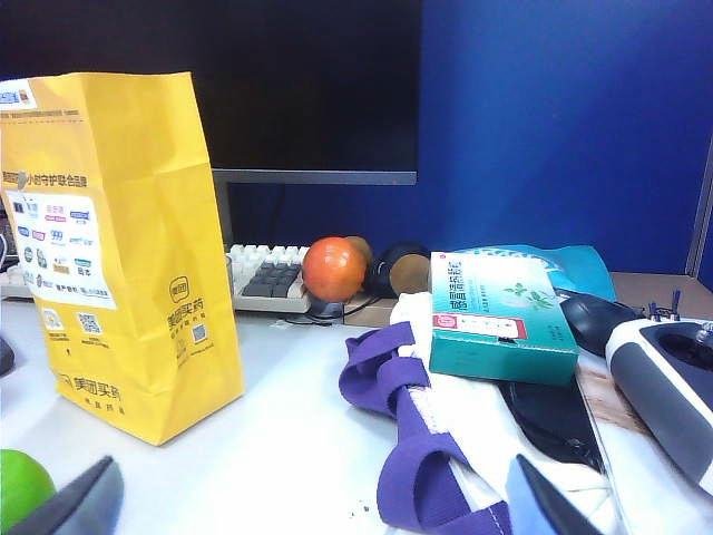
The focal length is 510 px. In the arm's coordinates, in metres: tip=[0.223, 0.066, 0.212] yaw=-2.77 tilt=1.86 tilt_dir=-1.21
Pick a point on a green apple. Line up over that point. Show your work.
Green apple: at (23, 486)
Spot straight below the gripper: below the image
Gap right in the image ≈ -0.190 m
Gap up in the image ≈ 0.161 m
Image right, in the arm's axes = (cos(yaw), sin(yaw)) = (cos(-2.77), sin(-2.77)) = (-0.932, -0.363)
Image up, in the arm's axes = (-sin(yaw), cos(yaw)) = (0.363, -0.932)
Move = gap right × image right + gap up × image up = -0.190 × (-0.932, -0.363) + 0.161 × (0.363, -0.932) = (0.236, -0.081) m
Target = tip + move = (0.223, 0.066) + (0.236, -0.081) = (0.459, -0.015) m
Length of the move = √(0.236² + (-0.081)²) = 0.250 m
Lined up before the move (within 0.02 m)? 0.250 ≥ 0.02, so no
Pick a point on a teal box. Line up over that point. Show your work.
Teal box: at (501, 318)
Spot straight below the gripper: below the image
Gap right in the image ≈ 0.115 m
Gap up in the image ≈ 0.300 m
Image right, in the arm's axes = (cos(yaw), sin(yaw)) = (cos(-2.77), sin(-2.77)) = (-0.932, -0.363)
Image up, in the arm's axes = (-sin(yaw), cos(yaw)) = (0.363, -0.932)
Move = gap right × image right + gap up × image up = 0.115 × (-0.932, -0.363) + 0.300 × (0.363, -0.932) = (0.002, -0.321) m
Target = tip + move = (0.223, 0.066) + (0.002, -0.321) = (0.225, -0.255) m
Length of the move = √(0.002² + (-0.321)²) = 0.321 m
Lined up before the move (within 0.02 m)? 0.321 ≥ 0.02, so no
